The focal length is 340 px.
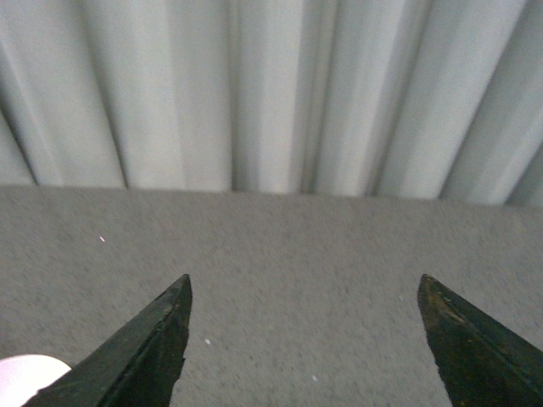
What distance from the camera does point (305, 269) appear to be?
43.8 cm

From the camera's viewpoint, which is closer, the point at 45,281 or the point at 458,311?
the point at 458,311

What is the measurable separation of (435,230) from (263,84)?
1.095 feet

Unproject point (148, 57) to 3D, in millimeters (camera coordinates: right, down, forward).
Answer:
(-157, -192, 427)

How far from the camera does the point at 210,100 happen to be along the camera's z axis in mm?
464

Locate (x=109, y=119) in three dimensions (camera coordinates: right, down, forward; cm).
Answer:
(-23.9, -13.1, 49.4)

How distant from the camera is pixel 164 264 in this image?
1.420 ft

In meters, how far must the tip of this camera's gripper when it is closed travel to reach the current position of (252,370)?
0.27

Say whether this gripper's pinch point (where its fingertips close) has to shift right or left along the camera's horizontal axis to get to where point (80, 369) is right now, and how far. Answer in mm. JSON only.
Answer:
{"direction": "left", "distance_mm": 45}

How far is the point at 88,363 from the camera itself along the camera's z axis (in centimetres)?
6.6

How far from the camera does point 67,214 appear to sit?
1.630 ft

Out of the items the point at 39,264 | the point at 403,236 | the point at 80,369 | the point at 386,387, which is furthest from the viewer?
the point at 403,236

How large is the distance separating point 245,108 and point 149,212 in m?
0.21

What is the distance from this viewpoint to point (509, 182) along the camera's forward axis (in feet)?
1.88

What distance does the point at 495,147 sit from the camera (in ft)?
1.80

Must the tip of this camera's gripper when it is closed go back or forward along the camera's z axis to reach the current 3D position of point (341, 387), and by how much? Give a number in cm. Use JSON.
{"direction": "forward", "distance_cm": 22.4}

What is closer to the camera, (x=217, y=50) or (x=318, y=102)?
(x=217, y=50)

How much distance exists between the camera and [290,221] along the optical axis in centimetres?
50.9

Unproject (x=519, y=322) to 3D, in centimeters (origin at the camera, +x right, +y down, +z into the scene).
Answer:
(29.0, 13.5, 39.1)

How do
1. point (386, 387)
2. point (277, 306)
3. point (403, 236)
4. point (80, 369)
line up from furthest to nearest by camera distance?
point (403, 236), point (277, 306), point (386, 387), point (80, 369)

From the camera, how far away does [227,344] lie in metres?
0.35

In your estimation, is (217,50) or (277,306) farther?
(217,50)

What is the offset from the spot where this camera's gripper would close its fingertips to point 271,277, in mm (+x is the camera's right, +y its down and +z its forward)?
(-9, 65, 323)

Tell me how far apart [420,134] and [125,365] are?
1.835 feet

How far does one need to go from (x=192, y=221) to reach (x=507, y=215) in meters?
0.51

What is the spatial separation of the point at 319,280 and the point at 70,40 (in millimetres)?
427

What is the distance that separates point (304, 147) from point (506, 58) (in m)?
0.31
